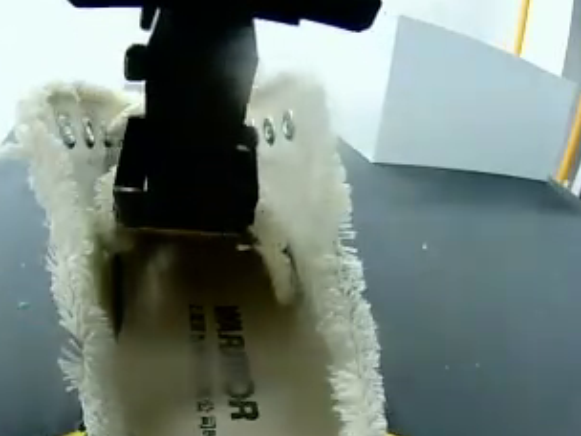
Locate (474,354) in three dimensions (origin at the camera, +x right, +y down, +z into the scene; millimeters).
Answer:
(90, 60, 171)

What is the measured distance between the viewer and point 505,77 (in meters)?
0.37

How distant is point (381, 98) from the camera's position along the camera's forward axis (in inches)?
13.73

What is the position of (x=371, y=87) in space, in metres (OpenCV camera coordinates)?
(0.077, -0.123, 0.359)

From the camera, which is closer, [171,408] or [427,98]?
[171,408]

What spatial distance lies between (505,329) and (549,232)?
7.42 inches

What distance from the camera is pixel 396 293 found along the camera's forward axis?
0.665ft

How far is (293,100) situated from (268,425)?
98 mm

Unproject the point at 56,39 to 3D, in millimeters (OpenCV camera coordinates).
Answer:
(-808, -704, 1202)

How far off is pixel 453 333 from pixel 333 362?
0.383 ft

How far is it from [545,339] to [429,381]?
0.10 metres

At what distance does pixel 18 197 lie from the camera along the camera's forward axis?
0.24 meters

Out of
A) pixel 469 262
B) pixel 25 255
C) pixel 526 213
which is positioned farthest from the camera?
pixel 526 213

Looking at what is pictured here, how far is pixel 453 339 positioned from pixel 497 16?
1.99 m

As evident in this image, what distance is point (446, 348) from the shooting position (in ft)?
0.56

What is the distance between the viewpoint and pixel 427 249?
248 millimetres

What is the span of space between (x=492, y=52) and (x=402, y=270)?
0.28 metres

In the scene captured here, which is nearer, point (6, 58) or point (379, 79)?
point (379, 79)

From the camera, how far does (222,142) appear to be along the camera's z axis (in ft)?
0.40

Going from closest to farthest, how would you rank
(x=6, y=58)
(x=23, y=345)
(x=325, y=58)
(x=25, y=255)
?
(x=23, y=345) < (x=25, y=255) < (x=325, y=58) < (x=6, y=58)

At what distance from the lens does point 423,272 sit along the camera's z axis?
8.81 inches

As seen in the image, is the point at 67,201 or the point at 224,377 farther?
the point at 224,377

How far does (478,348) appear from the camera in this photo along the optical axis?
0.17 m
